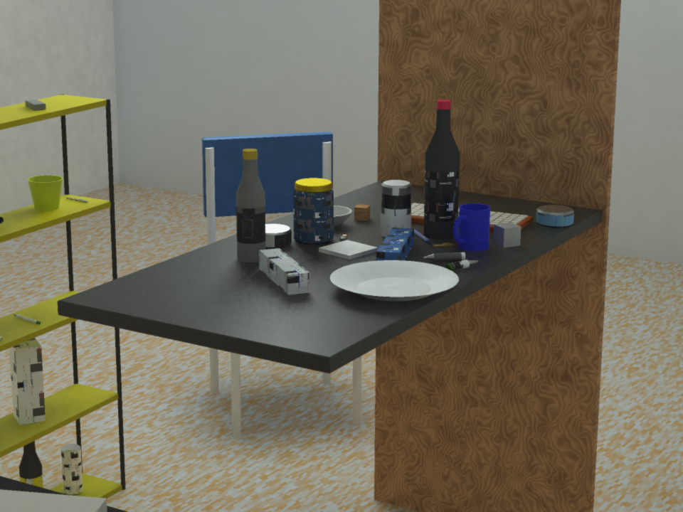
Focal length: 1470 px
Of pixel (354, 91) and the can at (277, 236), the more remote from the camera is pixel (354, 91).
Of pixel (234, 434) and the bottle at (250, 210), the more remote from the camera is pixel (234, 434).
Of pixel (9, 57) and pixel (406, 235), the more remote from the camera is pixel (9, 57).
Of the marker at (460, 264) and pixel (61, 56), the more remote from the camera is pixel (61, 56).
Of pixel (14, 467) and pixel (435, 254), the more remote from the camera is pixel (14, 467).
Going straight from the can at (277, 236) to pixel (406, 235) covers 0.27 metres.
